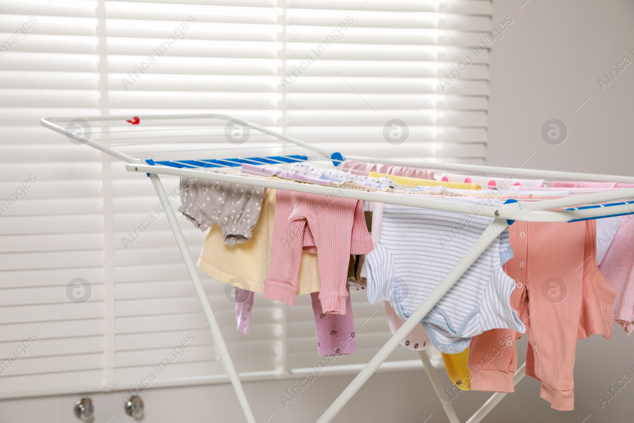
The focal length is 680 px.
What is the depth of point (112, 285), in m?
1.846
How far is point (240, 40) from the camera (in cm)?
182.4
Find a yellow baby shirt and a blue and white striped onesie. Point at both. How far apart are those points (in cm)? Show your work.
Yellow baby shirt: at (252, 255), depth ≈ 137.0 cm
Blue and white striped onesie: at (431, 261), depth ≈ 118.9 cm
Difference in the image plane ≈ 33.1 cm
Depth difference = 137.0 − 118.9 = 18.1 cm
Straight-line distance = √(difference in the image plane² + depth difference²) = √(33.1² + 18.1²) = 37.7 cm
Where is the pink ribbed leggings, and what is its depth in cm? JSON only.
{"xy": [327, 240], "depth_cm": 124.7}
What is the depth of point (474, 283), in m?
1.140
